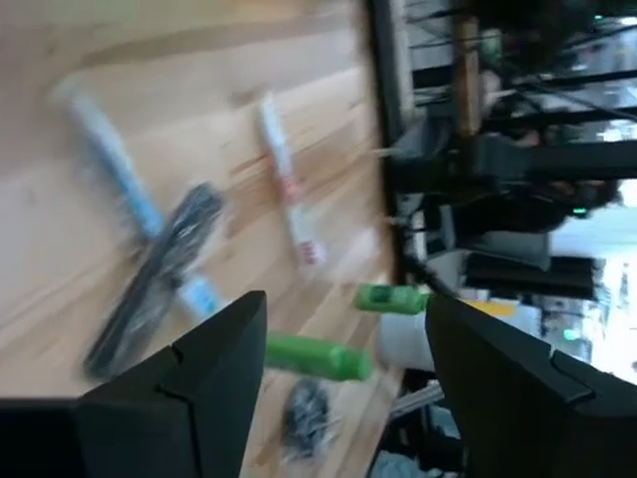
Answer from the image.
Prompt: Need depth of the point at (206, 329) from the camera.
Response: ~8.1 centimeters

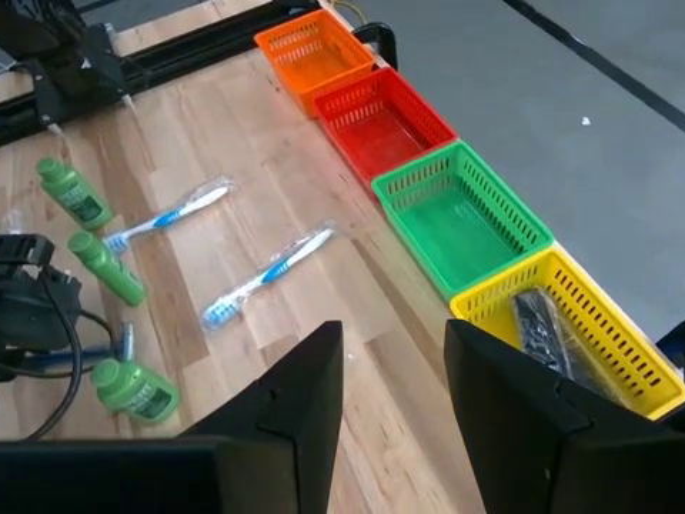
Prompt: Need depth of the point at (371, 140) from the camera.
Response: ~57.8 centimeters

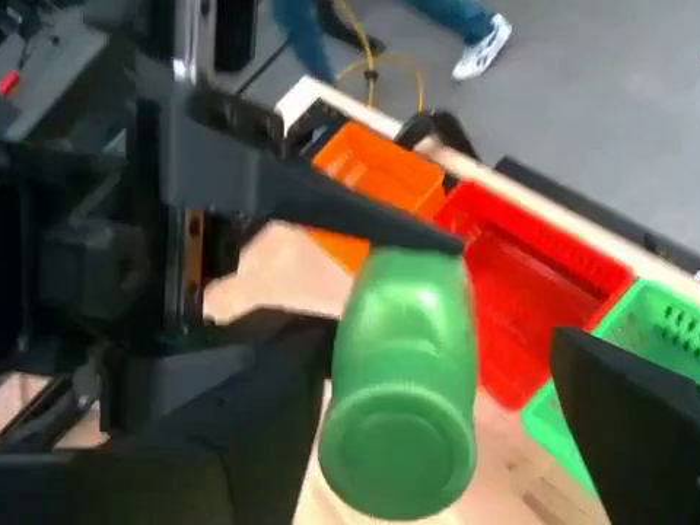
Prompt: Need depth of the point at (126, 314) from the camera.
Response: ~13.5 centimeters

